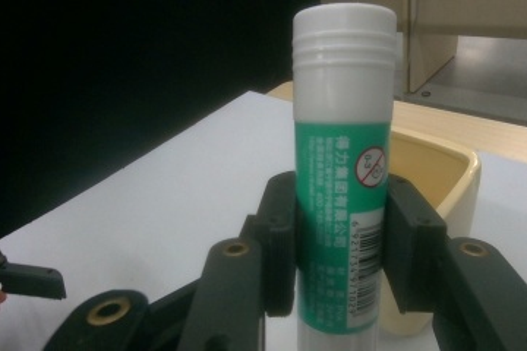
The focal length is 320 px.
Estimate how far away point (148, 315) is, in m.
0.058
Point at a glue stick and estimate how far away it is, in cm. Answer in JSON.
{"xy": [344, 32], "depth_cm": 7.2}
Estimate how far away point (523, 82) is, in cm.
173.0
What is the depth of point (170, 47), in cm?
58.2
